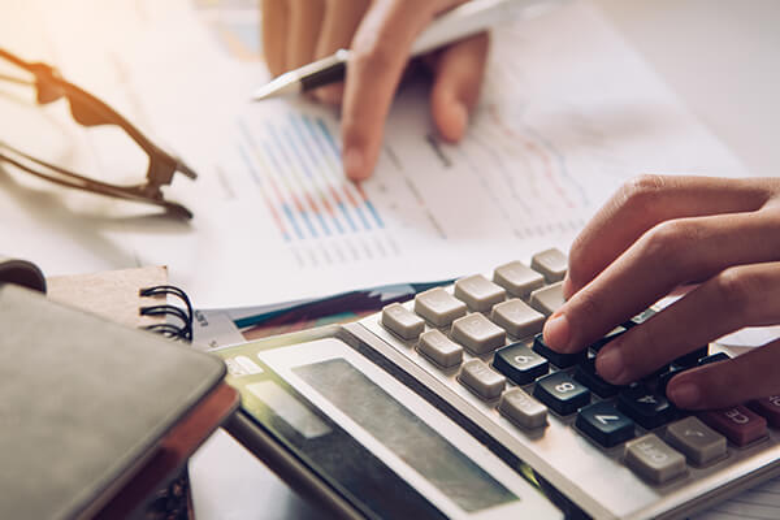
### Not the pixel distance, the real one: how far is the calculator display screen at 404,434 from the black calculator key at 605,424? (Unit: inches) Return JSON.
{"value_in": 1.8}

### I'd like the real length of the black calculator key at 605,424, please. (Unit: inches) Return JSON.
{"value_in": 0.6}

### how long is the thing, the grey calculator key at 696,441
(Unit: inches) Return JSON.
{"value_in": 0.6}

